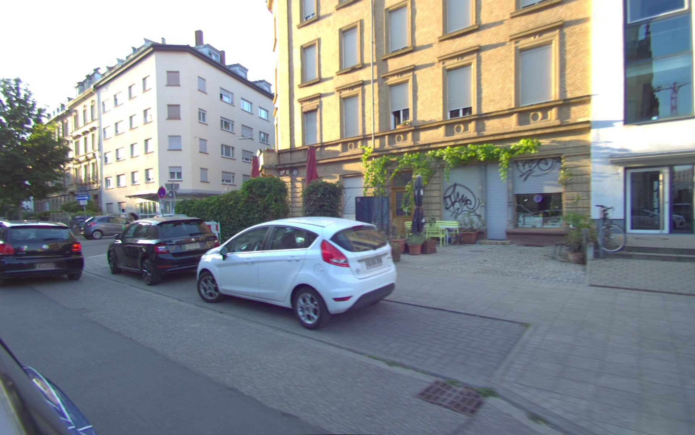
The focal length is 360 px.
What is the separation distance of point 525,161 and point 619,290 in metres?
8.57

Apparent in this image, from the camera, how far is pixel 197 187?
34267 mm

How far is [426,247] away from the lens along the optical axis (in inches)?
449

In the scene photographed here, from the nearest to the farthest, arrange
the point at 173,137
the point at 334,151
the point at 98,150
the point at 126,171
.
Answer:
the point at 334,151
the point at 173,137
the point at 126,171
the point at 98,150

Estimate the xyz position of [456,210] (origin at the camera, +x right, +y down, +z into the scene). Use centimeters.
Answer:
(495, -23, 1562)

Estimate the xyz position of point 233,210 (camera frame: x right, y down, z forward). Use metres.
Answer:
(-4.06, -0.22, 13.46)

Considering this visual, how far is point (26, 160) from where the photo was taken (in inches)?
939

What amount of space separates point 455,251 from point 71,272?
1068cm

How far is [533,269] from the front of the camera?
8.23m

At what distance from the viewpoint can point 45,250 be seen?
25.0ft

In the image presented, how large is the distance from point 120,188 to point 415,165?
35.3m

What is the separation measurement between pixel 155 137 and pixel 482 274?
110ft

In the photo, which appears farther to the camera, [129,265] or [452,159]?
[452,159]

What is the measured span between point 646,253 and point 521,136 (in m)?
6.47

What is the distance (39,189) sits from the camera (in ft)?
84.1

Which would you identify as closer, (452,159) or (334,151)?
(452,159)

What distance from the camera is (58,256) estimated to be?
7.85 metres

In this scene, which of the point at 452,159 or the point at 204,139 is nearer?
the point at 452,159

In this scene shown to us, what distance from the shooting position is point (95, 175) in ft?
147

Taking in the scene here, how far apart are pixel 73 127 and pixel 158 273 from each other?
54443 millimetres

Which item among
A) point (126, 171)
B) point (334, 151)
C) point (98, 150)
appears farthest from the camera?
point (98, 150)

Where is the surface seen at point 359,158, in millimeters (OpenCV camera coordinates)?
(881, -2836, 18452)

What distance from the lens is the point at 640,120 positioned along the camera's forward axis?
37.6 ft
